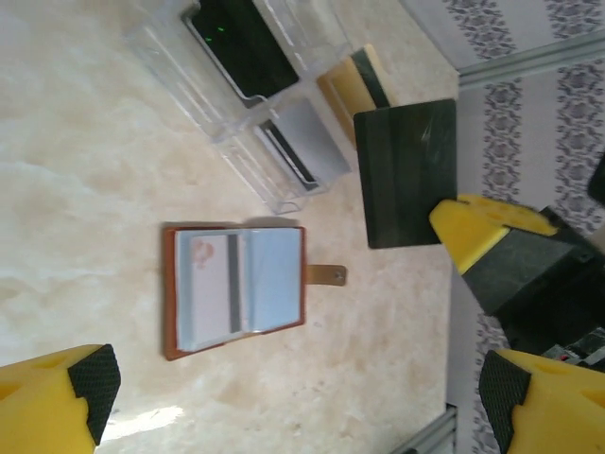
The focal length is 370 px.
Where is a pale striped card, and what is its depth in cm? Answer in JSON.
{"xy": [213, 284], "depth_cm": 30.9}
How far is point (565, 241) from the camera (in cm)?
19.2
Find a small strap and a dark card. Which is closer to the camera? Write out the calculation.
Small strap: at (326, 274), depth ≈ 38.8 cm
Dark card: at (406, 175), depth ≈ 21.3 cm
Depths: 21.3 < 38.8
Closer to the camera: dark card
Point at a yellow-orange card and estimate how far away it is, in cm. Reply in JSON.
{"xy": [354, 85], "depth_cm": 31.9}
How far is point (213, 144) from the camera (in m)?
0.320
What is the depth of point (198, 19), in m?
0.264
